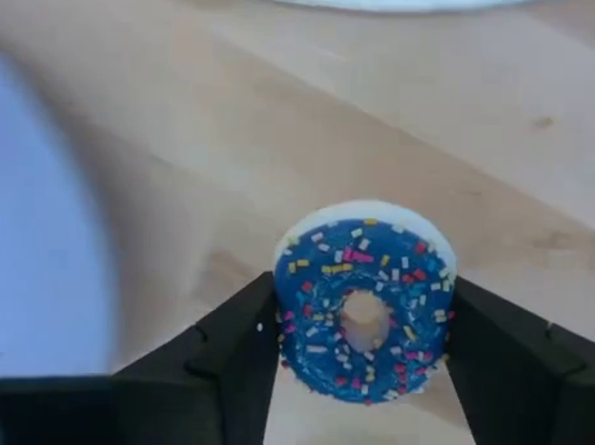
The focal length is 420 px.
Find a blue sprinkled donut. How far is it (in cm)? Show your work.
Pixel: (363, 319)
Opposite edges: (280, 310), (448, 310)
Size in the image = 448 - 280 = 168 px
True size ≈ 3.6 cm
Depth = focal length · true size / size in the image = 420 · 3.6 / 168 = 9.0 cm
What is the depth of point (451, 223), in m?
0.133
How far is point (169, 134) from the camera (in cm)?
13.6
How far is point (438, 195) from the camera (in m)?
0.131
